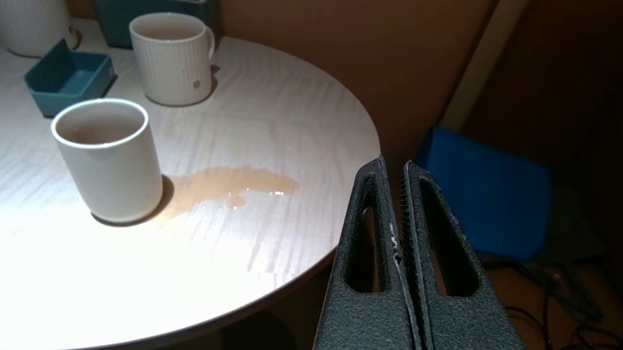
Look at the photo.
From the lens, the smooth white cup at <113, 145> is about 325mm away.
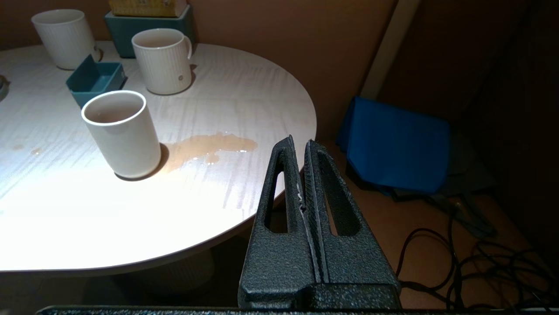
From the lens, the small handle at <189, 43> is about 557mm away.
